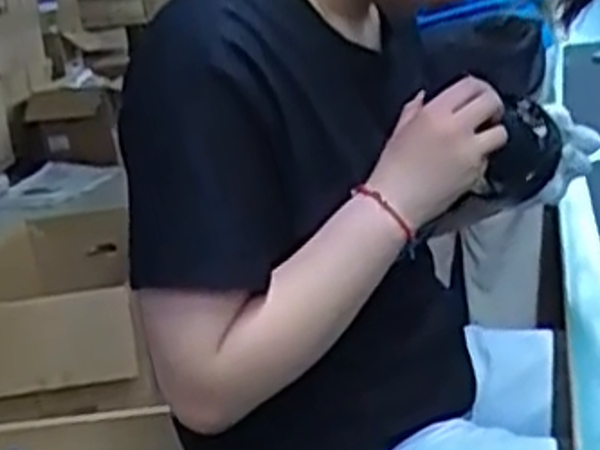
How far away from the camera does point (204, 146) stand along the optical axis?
3.159 feet

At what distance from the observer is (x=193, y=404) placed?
33.06 inches

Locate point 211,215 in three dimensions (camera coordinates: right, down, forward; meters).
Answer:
(-0.087, -0.010, 1.060)

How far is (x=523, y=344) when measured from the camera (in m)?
1.12

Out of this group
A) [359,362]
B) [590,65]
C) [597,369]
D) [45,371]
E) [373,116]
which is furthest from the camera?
[45,371]

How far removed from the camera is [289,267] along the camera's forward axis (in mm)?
843

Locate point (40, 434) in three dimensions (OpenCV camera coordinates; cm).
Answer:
(-38.9, 31.5, 160.9)

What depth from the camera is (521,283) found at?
1932mm

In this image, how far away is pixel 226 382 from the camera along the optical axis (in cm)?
82.1

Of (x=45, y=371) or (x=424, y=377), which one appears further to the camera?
(x=45, y=371)

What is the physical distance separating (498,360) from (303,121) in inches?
13.33

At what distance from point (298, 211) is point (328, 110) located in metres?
0.12

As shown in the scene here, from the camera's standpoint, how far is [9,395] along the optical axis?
90.37 inches

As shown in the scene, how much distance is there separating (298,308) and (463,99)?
20.7cm

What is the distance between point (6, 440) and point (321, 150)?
85.6 cm

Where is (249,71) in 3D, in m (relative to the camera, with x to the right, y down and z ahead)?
(-0.040, -0.121, 0.856)

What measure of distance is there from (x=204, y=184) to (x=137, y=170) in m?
0.06

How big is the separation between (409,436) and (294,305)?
0.703 feet

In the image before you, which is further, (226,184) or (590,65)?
(590,65)

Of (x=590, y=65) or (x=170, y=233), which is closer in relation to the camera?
(x=170, y=233)

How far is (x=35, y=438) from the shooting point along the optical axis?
5.275 ft

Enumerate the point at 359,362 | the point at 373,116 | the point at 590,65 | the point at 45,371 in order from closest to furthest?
the point at 359,362 < the point at 373,116 < the point at 590,65 < the point at 45,371

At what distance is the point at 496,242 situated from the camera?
1875 mm
